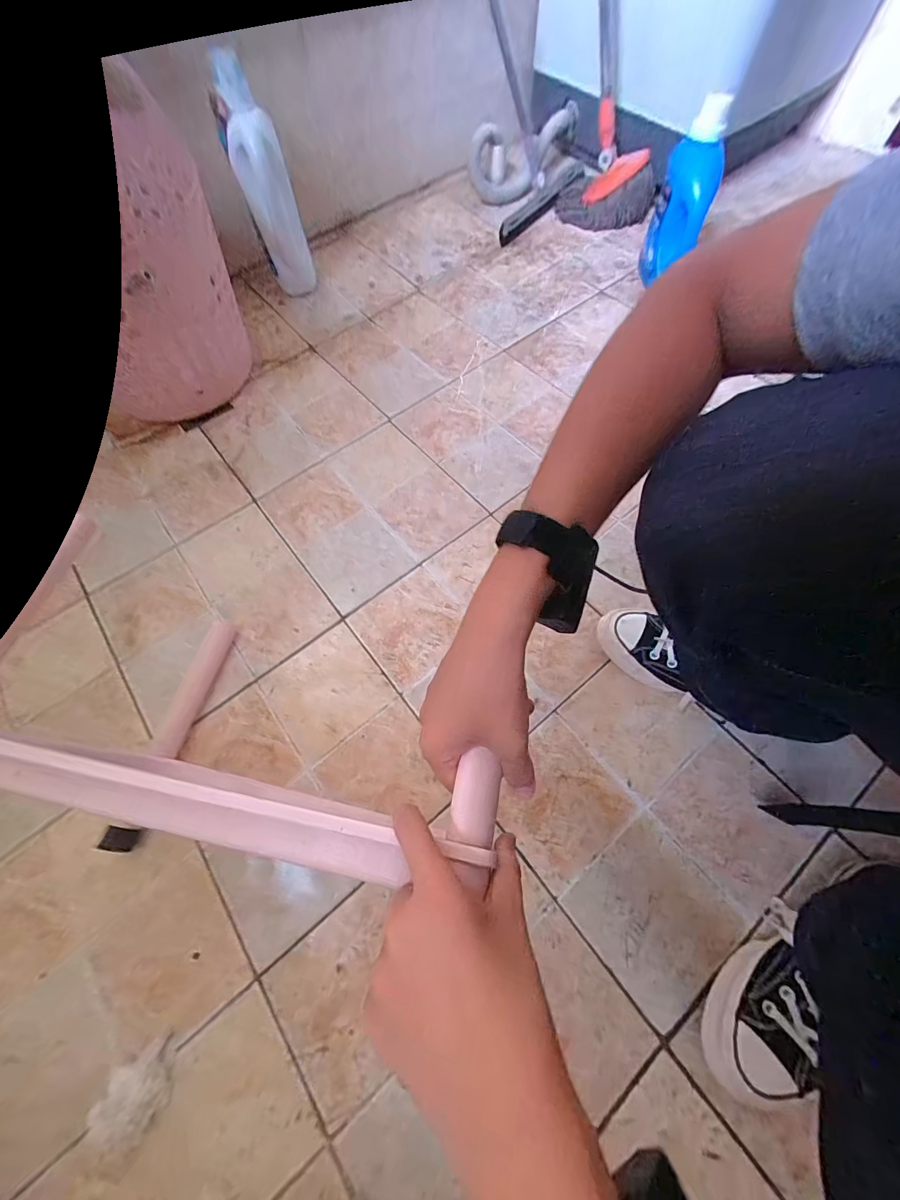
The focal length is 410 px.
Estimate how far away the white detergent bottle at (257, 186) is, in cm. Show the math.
Edges: (213, 47), (310, 294)
Real span ≈ 52.7 cm
Span in the image = √((310 - 213)² + (294 - 47)²) = 265 px
Distance from the camera = focal length × real span / span in the image = 410 × 52.7 / 265 = 81.5 cm
